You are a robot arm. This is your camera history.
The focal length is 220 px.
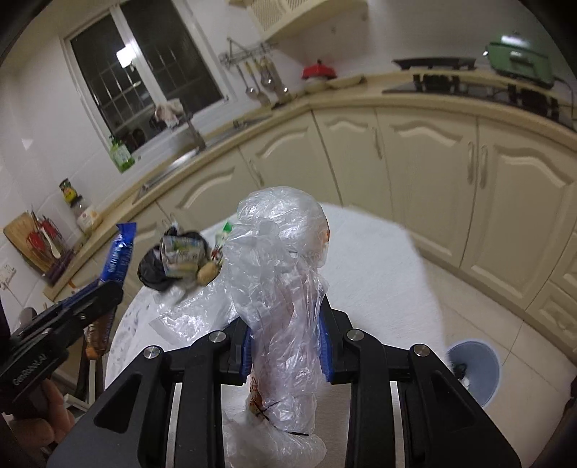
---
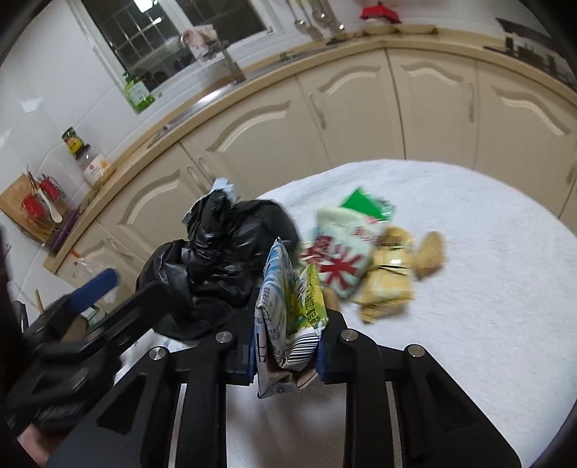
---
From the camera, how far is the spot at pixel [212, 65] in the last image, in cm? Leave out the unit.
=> 81.5
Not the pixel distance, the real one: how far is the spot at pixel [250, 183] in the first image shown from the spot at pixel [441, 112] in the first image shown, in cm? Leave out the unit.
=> 80.0
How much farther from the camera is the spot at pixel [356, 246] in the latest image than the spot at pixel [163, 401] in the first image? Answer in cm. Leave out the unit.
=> 8.6
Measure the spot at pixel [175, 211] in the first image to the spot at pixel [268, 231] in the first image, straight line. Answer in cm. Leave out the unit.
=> 85.8
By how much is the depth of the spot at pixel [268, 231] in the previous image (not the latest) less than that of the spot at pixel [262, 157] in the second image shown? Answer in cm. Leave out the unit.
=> 57.6
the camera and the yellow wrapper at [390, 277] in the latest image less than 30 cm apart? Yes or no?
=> Yes
